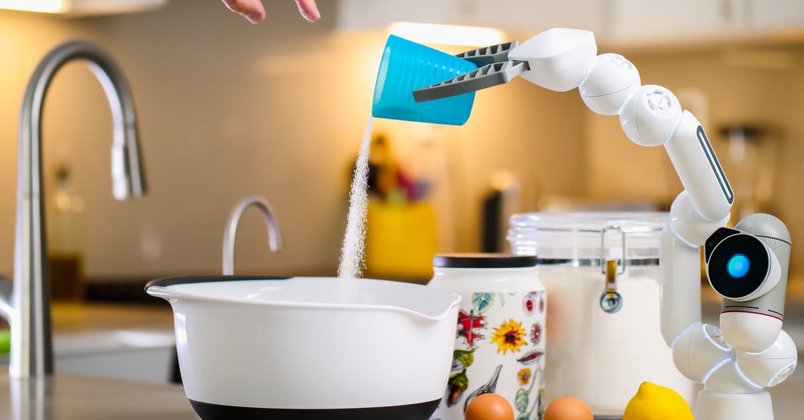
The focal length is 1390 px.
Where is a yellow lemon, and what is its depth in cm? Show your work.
Pixel: (656, 404)
Edges: (628, 403), (689, 407)
Size in the image = √((689 − 628)² + (407 − 403)²) = 61 px
True size ≈ 5.2 cm
Distance from the camera = focal length × true size / size in the image = 1390 × 5.2 / 61 = 118.5 cm
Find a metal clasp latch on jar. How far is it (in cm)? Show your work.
Pixel: (611, 273)
Edges: (611, 313), (612, 224)
Size in the image = √((612 − 611)² + (313 − 224)²) = 89 px
True size ≈ 8.4 cm
Distance from the camera = focal length × true size / size in the image = 1390 × 8.4 / 89 = 131.2 cm
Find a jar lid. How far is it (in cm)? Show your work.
Pixel: (587, 235)
Edges: (507, 236), (660, 233)
Size in the image = √((660 − 507)² + (236 − 233)²) = 153 px
True size ≈ 14.9 cm
Distance from the camera = focal length × true size / size in the image = 1390 × 14.9 / 153 = 135.4 cm
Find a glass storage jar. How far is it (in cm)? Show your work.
Pixel: (600, 306)
Edges: (576, 214), (622, 413)
Size in the image = √((622 − 576)² + (413 − 214)²) = 204 px
True size ≈ 19.6 cm
Distance from the camera = focal length × true size / size in the image = 1390 × 19.6 / 204 = 133.5 cm
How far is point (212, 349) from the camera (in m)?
1.167
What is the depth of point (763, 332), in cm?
115.0
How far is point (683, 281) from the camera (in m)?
1.236
